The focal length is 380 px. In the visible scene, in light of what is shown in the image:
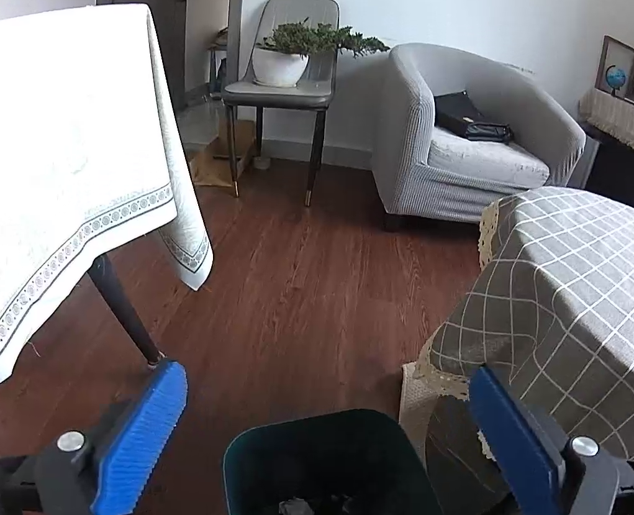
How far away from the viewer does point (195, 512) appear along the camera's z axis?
0.542 metres

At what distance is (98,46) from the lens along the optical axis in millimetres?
305

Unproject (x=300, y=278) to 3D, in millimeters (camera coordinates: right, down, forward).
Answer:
(-47, 62, 1120)

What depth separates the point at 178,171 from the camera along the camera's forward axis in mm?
501

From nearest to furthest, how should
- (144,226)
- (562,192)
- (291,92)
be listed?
(144,226) < (562,192) < (291,92)

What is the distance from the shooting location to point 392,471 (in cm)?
44.7

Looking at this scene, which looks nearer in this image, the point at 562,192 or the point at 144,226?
the point at 144,226

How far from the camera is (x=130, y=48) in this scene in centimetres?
35.4

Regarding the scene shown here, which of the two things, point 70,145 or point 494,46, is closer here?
point 70,145

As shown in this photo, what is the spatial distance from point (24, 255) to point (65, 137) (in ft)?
0.400

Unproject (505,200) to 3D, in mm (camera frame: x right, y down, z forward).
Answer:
(258, -79, 477)

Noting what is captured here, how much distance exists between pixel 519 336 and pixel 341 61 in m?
1.546

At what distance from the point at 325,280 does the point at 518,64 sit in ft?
4.558

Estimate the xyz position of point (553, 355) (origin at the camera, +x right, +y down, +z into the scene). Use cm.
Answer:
(19.9, 8.2, 27.0)

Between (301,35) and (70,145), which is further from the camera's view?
(301,35)

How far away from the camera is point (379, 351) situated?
0.904 metres

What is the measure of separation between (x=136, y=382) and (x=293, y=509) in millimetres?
448

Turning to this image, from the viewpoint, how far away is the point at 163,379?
10.2 centimetres

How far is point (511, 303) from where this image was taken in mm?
348

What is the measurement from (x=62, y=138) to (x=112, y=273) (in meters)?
0.307

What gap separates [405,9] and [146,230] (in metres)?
1.563

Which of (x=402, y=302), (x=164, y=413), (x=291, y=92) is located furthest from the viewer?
(x=291, y=92)

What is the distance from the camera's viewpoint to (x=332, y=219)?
141.8 centimetres
